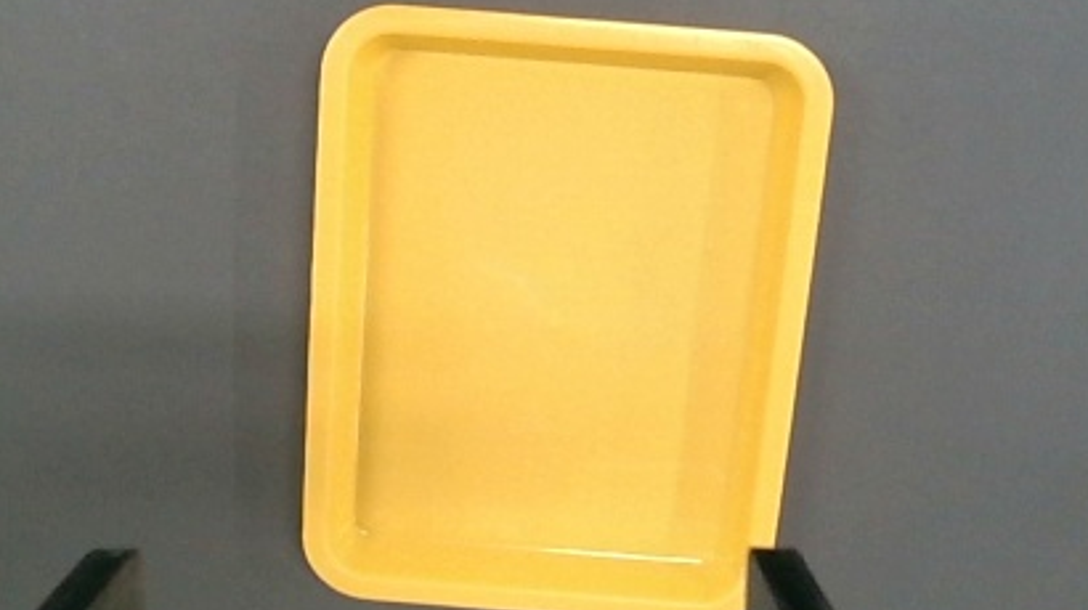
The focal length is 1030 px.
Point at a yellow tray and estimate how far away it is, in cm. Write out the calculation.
Location: (566, 208)
Opposite edges: (315, 296), (799, 334)
Size in pixels = sqrt((799 - 315)^2 + (334 - 296)^2) = 485 px
Real size ≈ 26.0 cm
Distance from the camera = focal length * real size / size in pixels = 1030 * 26.0 / 485 = 55.2 cm
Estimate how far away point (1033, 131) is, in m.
0.551
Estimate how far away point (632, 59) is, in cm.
54.8
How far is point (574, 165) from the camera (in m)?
0.560
